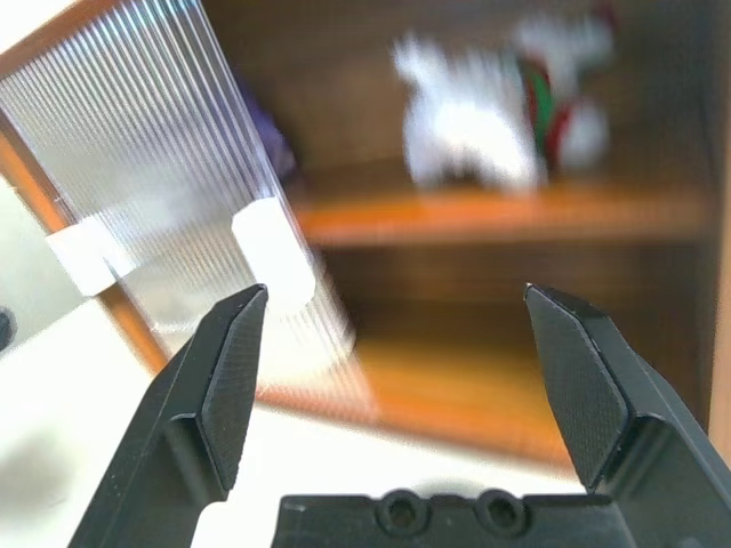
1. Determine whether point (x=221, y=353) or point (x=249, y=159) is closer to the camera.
point (x=221, y=353)
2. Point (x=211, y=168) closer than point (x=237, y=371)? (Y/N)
N
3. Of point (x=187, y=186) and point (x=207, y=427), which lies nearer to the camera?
point (x=207, y=427)
